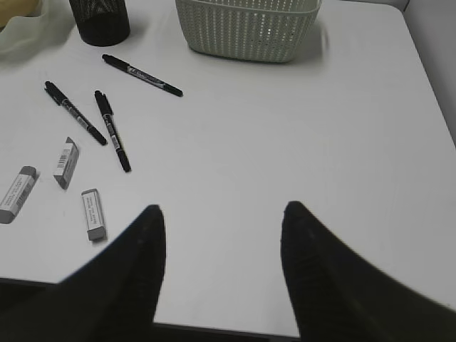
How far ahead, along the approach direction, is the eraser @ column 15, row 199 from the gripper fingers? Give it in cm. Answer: 21.7 cm.
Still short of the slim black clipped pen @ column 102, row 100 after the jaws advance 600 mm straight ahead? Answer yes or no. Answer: No.
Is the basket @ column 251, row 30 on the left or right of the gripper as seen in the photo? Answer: Right.
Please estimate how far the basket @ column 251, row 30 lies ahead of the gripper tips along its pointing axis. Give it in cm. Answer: 39.9 cm.
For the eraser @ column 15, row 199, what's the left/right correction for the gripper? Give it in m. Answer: Left by 0.212 m.
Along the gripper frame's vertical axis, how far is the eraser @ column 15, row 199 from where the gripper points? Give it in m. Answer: Down by 0.115 m.
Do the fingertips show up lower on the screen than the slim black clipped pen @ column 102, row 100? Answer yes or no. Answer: Yes.
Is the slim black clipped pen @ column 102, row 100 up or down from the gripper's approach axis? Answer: Down.
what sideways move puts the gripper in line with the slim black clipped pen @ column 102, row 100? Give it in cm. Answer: Left by 15.3 cm.
